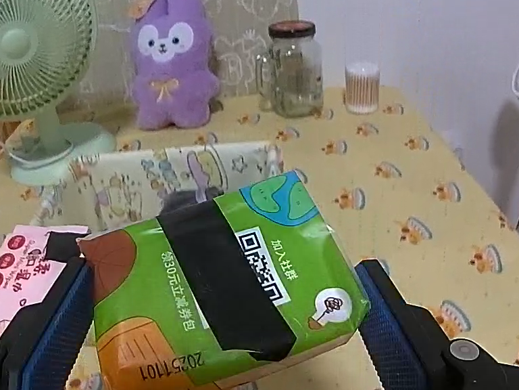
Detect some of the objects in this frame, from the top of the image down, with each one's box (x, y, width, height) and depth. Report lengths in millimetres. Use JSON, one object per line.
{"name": "glass jar", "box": [255, 20, 69, 98], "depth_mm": 618}
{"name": "cotton swab container", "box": [344, 62, 36, 52], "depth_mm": 609}

